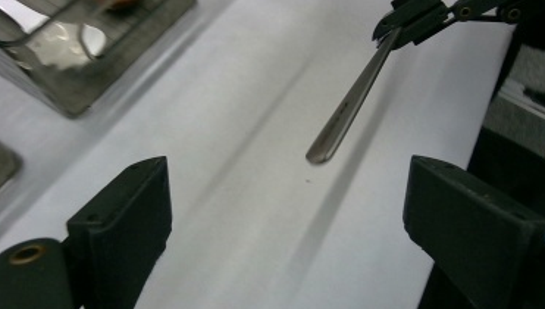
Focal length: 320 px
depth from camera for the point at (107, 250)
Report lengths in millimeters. 63 millimeters or so.
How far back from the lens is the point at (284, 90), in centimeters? Close to 25.5 centimeters.
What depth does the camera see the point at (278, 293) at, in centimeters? The camera is 19.6 centimeters from the point at (278, 293).
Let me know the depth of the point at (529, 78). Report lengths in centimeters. The depth is 118.3 centimeters.
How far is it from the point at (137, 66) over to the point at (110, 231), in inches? roughly 8.4 inches
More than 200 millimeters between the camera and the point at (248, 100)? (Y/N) Y
